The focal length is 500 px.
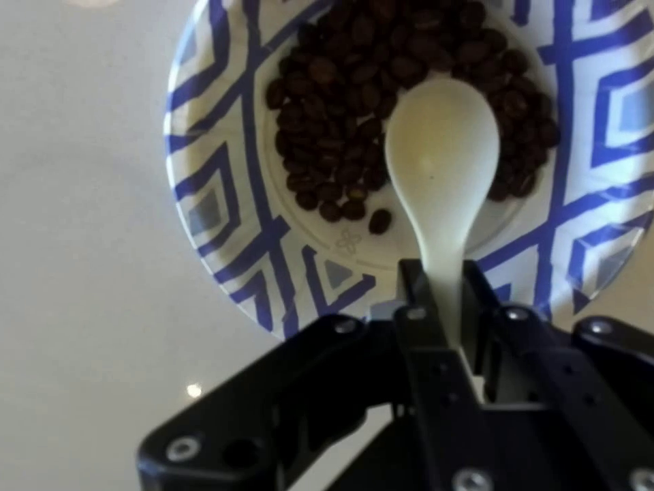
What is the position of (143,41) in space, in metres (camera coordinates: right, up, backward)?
(-0.064, 0.071, -0.178)

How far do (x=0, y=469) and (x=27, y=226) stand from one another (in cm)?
14.6

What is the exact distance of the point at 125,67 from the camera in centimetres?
18.2

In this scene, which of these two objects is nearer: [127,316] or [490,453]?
[490,453]

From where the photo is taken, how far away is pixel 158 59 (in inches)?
7.09

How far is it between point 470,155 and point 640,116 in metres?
0.047

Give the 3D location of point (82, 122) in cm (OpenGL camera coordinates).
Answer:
(-9.2, 4.6, -19.2)

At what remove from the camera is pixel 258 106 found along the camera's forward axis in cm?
16.9

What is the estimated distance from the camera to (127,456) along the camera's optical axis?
0.255 metres

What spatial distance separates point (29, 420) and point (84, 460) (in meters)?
0.034

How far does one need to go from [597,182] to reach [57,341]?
23.1cm

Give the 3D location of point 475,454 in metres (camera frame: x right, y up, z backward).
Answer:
(0.022, -0.031, -0.072)

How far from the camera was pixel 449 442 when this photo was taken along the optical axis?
0.075 m

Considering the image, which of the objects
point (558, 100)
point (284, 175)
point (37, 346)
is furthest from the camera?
point (37, 346)

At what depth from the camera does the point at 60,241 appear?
21.2cm

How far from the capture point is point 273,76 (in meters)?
0.165

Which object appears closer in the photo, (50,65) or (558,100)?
(558,100)

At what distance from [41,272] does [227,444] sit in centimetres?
17.2

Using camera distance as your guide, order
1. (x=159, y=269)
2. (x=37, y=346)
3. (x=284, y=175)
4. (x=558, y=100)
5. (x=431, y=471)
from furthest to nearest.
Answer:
(x=37, y=346) → (x=159, y=269) → (x=284, y=175) → (x=558, y=100) → (x=431, y=471)

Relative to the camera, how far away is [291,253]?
0.183 metres

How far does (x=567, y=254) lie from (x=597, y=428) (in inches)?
3.65

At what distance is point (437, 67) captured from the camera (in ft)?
0.530

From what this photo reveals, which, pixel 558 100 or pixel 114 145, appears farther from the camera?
pixel 114 145
